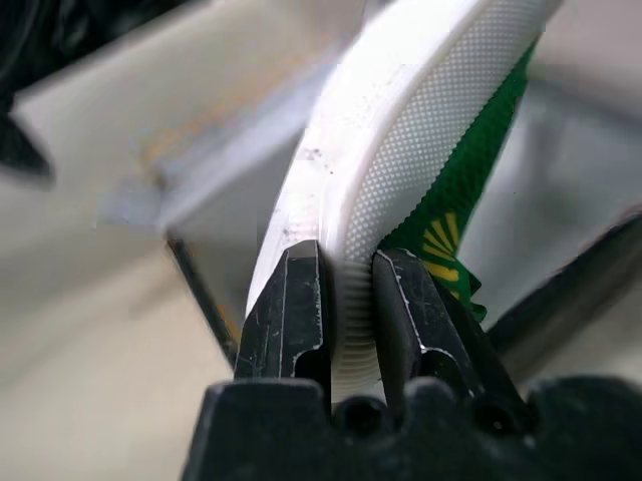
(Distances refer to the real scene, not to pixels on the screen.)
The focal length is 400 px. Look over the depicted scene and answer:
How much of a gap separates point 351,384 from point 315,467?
50 mm

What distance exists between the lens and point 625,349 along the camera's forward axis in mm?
159

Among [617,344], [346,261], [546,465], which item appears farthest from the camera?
[617,344]

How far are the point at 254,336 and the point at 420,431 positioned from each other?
3.1 centimetres

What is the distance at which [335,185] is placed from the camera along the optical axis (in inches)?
3.70

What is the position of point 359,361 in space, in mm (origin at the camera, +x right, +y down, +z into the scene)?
(11, 29, 96)

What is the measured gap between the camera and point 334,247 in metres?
0.091

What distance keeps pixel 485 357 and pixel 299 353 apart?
0.031m

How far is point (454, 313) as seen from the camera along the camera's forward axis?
0.072 m

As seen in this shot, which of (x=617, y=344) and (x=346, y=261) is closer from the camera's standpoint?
(x=346, y=261)

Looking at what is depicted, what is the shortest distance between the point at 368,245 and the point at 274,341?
0.037 meters

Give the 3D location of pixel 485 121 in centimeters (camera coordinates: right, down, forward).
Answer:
(4.6, -3.2, 10.6)

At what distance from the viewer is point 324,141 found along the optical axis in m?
0.106

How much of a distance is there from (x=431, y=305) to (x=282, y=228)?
0.170 feet

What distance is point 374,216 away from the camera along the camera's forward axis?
0.301 ft

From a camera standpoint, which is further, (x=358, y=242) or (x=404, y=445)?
(x=358, y=242)

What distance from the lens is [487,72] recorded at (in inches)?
3.89

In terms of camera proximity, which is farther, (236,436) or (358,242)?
(358,242)

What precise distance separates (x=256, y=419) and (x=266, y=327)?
0.017m

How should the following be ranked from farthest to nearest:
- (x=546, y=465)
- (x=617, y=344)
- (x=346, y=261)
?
(x=617, y=344) → (x=346, y=261) → (x=546, y=465)

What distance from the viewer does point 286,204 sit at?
114mm

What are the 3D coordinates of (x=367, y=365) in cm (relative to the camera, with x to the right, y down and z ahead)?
(1.3, 3.1, 9.7)

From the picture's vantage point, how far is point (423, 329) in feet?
0.221
